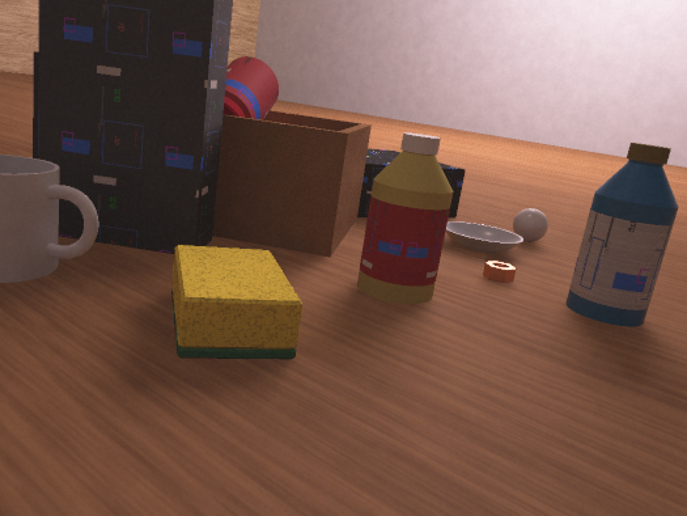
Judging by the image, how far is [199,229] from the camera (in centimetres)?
54.2

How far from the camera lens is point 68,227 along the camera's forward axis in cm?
53.5

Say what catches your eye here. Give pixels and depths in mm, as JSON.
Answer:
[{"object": "bowl", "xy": [482, 233], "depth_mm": 769}, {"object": "sponge", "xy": [233, 304], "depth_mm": 348}, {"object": "mug", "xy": [1, 218], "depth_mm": 403}, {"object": "box", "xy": [134, 97], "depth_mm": 502}]

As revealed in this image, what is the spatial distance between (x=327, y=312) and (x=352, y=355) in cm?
7.2

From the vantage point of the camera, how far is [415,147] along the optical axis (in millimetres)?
486

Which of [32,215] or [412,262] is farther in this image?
[412,262]

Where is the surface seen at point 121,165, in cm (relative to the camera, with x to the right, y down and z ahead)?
(-19.1, -7.9, 51.8)

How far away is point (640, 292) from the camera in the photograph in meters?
0.522

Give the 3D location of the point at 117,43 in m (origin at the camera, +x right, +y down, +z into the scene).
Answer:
(-0.185, -0.175, 0.491)

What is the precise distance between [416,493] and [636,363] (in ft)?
0.846

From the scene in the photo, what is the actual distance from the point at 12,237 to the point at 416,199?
0.294 m

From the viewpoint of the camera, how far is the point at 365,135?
71.9cm

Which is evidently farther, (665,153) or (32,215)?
(665,153)

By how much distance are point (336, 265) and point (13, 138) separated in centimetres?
76.9

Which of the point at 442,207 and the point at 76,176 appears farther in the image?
the point at 76,176

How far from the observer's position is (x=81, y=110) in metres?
0.507

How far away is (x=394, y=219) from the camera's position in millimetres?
485

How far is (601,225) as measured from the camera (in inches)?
20.57
